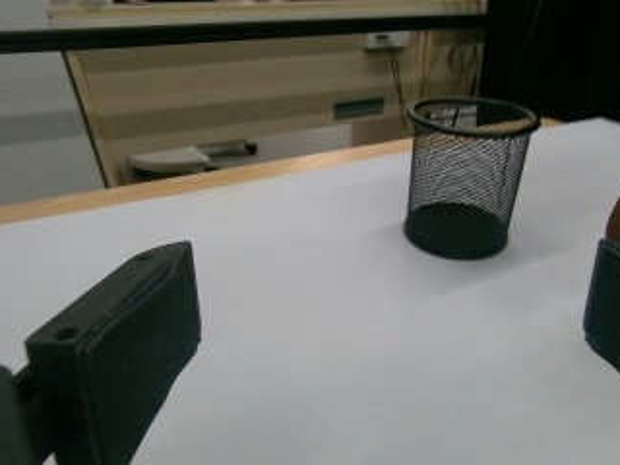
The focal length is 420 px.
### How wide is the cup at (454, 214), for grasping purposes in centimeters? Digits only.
7.3

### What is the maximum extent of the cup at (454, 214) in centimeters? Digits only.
12.5

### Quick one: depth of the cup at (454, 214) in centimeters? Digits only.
29.7

